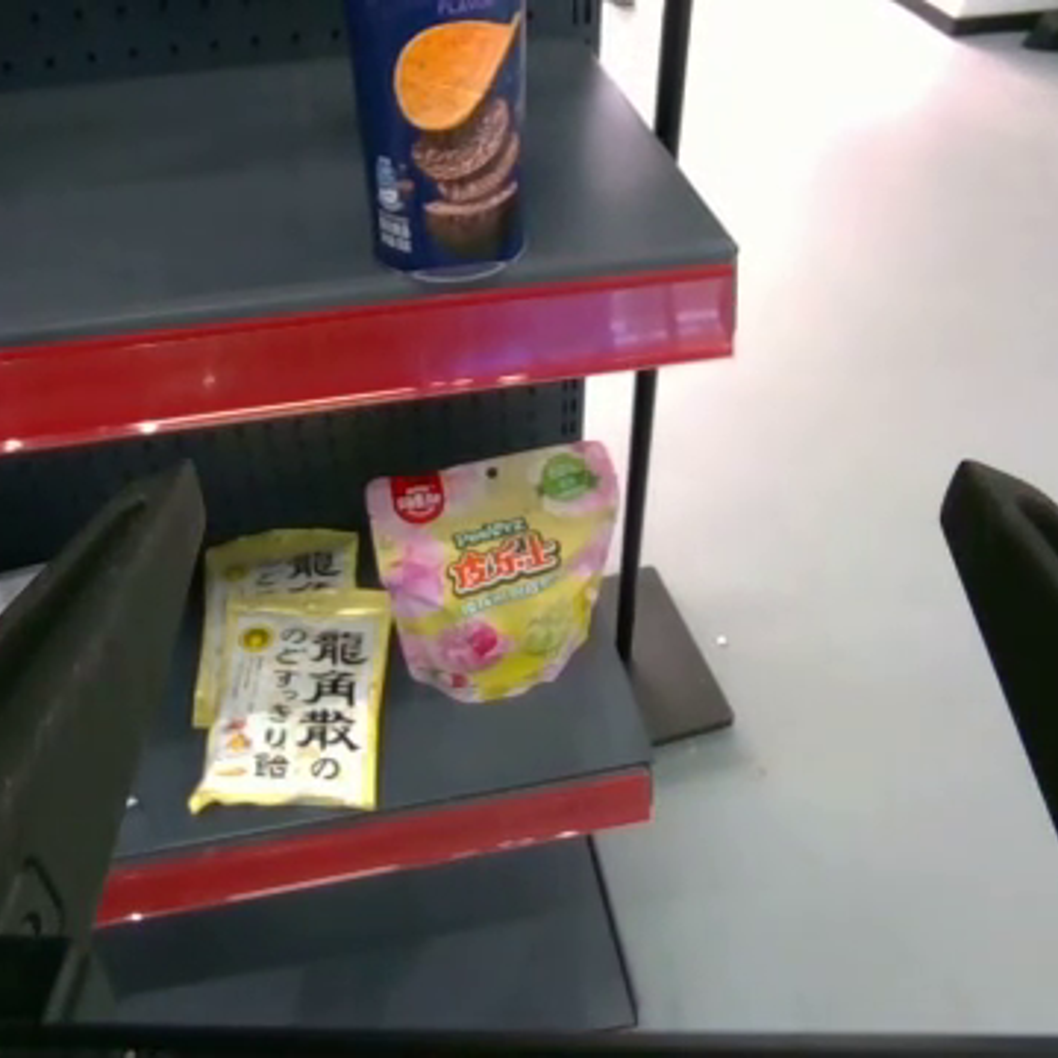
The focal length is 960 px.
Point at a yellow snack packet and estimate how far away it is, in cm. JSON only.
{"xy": [292, 753], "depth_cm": 70.4}
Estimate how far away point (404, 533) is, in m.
0.649
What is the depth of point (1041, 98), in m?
2.932
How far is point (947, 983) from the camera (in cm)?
112.5
